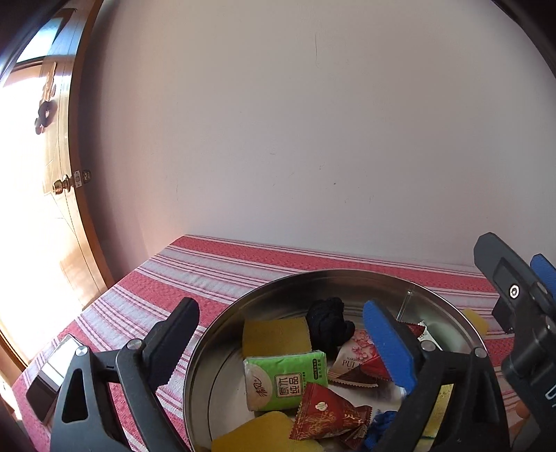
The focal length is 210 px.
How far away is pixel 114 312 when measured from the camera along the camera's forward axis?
244mm

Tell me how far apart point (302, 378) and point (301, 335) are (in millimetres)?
52

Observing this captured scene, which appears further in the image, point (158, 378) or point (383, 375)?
point (383, 375)

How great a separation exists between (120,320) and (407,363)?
0.335m

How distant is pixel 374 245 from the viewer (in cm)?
35.2

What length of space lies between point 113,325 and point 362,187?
1.431ft

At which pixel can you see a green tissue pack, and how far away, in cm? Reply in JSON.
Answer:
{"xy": [285, 379], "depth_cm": 15.3}

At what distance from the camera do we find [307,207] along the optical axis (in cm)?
36.0

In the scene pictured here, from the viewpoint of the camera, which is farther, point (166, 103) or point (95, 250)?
point (95, 250)

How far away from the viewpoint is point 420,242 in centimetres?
32.1

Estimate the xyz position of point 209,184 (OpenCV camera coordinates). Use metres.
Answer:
(-0.138, -0.106, 0.396)

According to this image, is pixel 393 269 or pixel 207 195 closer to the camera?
pixel 393 269

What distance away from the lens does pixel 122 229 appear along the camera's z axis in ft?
1.819

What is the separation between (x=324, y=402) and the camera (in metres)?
0.128

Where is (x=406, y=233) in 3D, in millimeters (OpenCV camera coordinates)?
(220, -8, 324)

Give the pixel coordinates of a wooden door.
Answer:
(65, 174)

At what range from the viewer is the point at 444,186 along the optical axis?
268mm

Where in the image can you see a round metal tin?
(215,333)

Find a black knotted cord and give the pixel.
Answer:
(330, 323)

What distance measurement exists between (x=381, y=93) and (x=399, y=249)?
0.266 metres

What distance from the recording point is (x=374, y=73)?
0.750ft

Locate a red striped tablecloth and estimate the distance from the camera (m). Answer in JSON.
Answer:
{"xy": [146, 292], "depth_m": 0.296}
